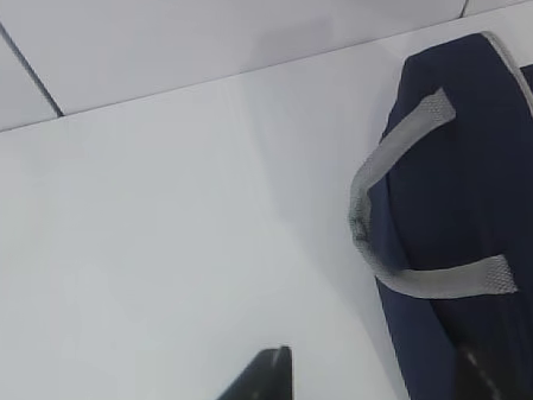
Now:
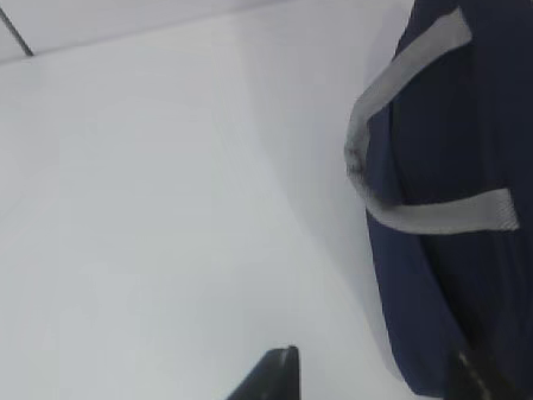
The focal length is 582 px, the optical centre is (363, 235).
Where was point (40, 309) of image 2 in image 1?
[62, 351]
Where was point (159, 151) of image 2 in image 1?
[175, 202]
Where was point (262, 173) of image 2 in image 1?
[270, 222]
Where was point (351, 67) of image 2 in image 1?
[354, 122]
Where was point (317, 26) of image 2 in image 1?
[322, 86]
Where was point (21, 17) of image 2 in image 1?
[52, 82]
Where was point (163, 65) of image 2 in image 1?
[180, 123]
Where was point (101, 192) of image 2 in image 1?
[120, 241]
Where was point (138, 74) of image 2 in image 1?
[157, 131]
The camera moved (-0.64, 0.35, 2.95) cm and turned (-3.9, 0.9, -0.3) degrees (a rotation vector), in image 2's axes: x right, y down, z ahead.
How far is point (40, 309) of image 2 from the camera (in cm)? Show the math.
Match in image 1: (62, 351)
Lens distortion: small
Corrected for the turn = (62, 351) rotated by (3.9, -0.9, 0.3) degrees = (53, 309)
Shift in x = 53 - 40 = 13 px
Pixels from centre = 53 - 363 = -310 px
Depth = (focal length × move right - pixels from centre × move ahead) / shift = (582 × (-0.64) - (-310) × 2.95) / 13 = (-372.48 - (-914.5)) / 13 = 542.02 / 13 = 41.7 cm
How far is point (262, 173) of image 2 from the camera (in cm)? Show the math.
Match in image 1: (270, 222)
Lens distortion: small
Corrected for the turn = (270, 222) rotated by (3.9, -0.9, 0.3) degrees = (260, 182)
Shift in y = 182 - 173 = 9 px, too small to triangulate
Estimated depth ≈ 47.6 cm
